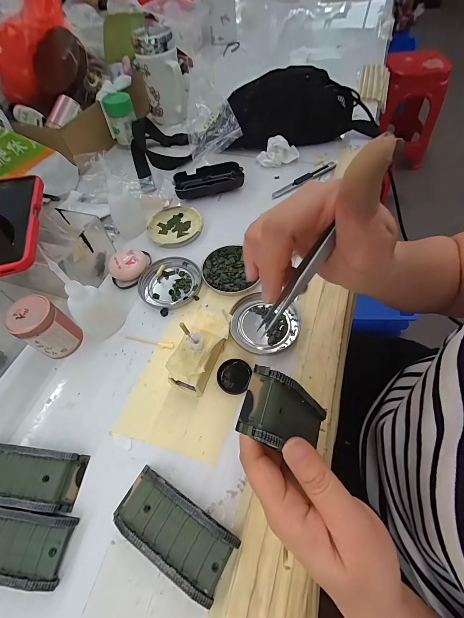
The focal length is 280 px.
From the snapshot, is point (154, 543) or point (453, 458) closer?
point (453, 458)

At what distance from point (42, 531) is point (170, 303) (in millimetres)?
234

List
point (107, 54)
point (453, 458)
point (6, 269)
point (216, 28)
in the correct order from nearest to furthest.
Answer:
point (453, 458), point (6, 269), point (107, 54), point (216, 28)

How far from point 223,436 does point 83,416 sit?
0.465 feet

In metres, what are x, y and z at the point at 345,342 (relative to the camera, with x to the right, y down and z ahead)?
(0.124, 0.037, 0.301)

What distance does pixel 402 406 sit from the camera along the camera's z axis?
11.06 inches

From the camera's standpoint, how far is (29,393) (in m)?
0.304

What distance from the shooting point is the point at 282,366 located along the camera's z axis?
11.37 inches

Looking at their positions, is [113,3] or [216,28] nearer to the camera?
[113,3]

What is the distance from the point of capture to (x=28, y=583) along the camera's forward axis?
20.2 cm

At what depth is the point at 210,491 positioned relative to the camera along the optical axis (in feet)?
0.776

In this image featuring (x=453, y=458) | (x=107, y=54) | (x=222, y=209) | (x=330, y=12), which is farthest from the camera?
(x=330, y=12)

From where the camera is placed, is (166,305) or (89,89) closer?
(166,305)

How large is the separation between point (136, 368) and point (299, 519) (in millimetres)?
209

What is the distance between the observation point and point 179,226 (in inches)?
16.43

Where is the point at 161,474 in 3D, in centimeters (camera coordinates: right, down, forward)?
(-6.2, 14.7, 24.6)

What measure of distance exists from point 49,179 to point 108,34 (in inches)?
12.11

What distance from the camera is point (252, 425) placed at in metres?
0.166

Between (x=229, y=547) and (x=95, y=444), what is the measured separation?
0.485ft

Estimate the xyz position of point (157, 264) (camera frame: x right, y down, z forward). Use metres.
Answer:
(-0.101, -0.060, 0.373)

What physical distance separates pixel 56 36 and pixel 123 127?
160 millimetres

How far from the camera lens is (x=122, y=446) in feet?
0.856

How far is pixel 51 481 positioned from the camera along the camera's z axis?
0.238m
